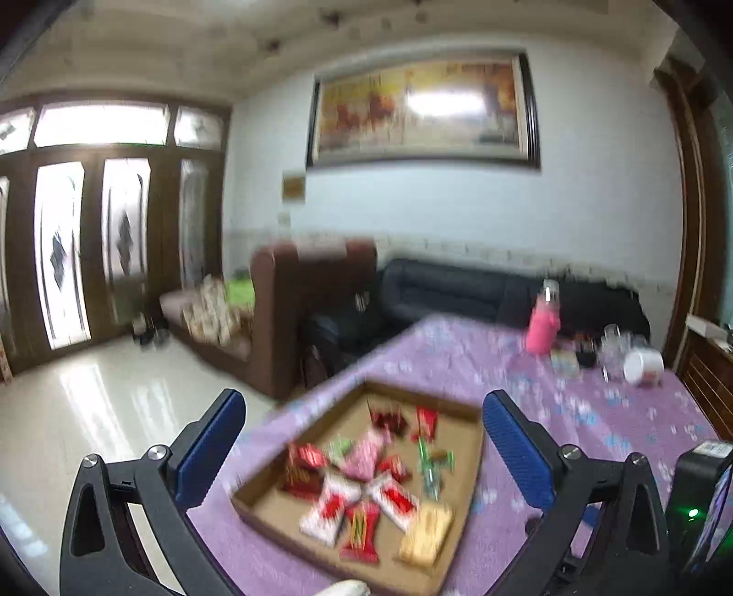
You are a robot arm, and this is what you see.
Q: Checking: how far is the spot at (479, 250) from my camera right now? No need to be exact. Reply in plain English.
A: Roughly 6 ft.
Q: I want the one farther from the camera, the spot at (410, 69) or the spot at (262, 179). Reply in plain English.
A: The more distant is the spot at (262, 179).
Q: The spot at (410, 69) to the spot at (262, 179), how far? No need to be exact. Reply in plain English.
A: 6 ft or so.
Q: Check: the spot at (283, 181) nearer than 17 ft to camera?
A: yep
Q: How much distance separates the camera from the spot at (352, 373)? No need to be exact. Reply in plain English.
A: 2 ft, roughly.
Q: hey which is further back, the spot at (261, 186) or the spot at (423, 204)
Reply in plain English.
A: My answer is the spot at (261, 186).
